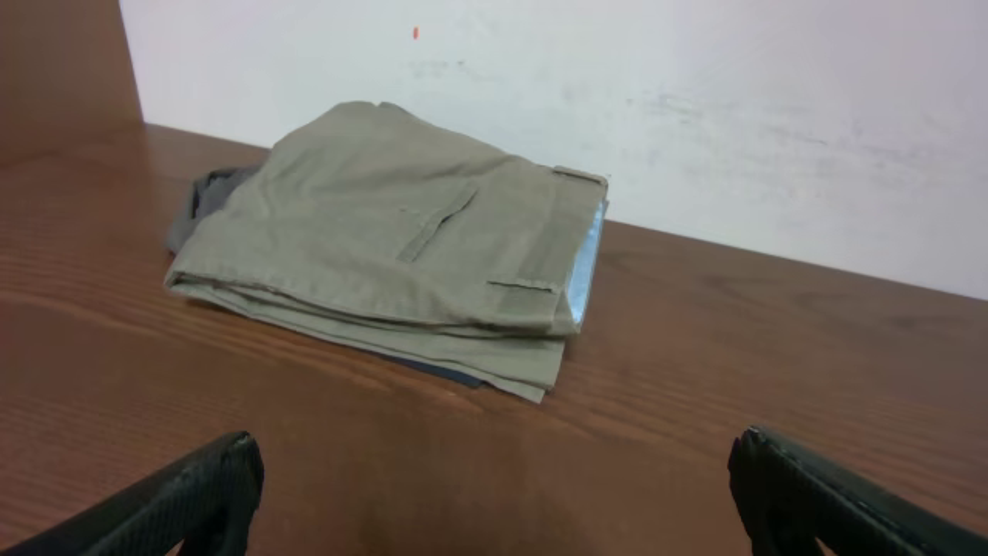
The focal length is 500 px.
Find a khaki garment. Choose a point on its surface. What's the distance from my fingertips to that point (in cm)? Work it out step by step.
Where the fingertips would meet: at (492, 456), depth ≈ 9.5 cm
Khaki garment: at (392, 241), depth ≈ 36.9 cm
Ahead = object depth - fingertip depth = 36.9 - 9.5 = 27.4 cm
Right of the fingertips ≈ -7.6 cm
Down from the fingertips ≈ -6.1 cm
Distance = √(ahead² + right² + down²) = √(27.4² + (-7.6)² + (-6.1)²) = 29.1 cm
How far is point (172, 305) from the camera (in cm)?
36.0
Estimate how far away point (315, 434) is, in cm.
28.6
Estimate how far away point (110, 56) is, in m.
0.580
